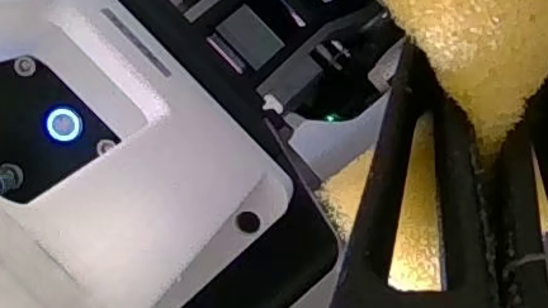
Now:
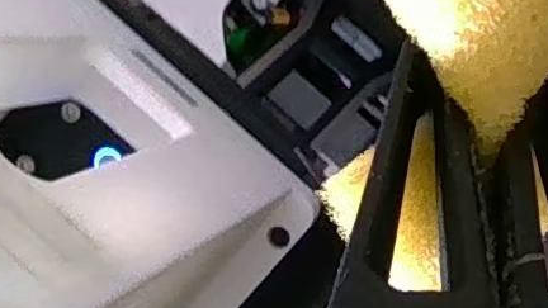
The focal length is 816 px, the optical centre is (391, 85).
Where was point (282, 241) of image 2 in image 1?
[252, 226]
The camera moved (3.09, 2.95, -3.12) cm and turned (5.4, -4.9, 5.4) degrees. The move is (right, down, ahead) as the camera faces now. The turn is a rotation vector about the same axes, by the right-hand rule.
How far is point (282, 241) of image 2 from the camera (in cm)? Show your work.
In image 1: (252, 226)
Lens distortion: small
Corrected for the turn = (252, 226) rotated by (-5.4, 4.9, -5.4) degrees = (338, 314)
Shift in y = 314 − 241 = 73 px
Pixels from centre = 314 − 85 = 229 px
Depth = (focal length × move down − pixels from centre × move ahead) / shift = (816 × 2.95 − 229 × (-3.12)) / 73 = (2407.2 − (-714.48)) / 73 = 3121.68 / 73 = 42.8 cm
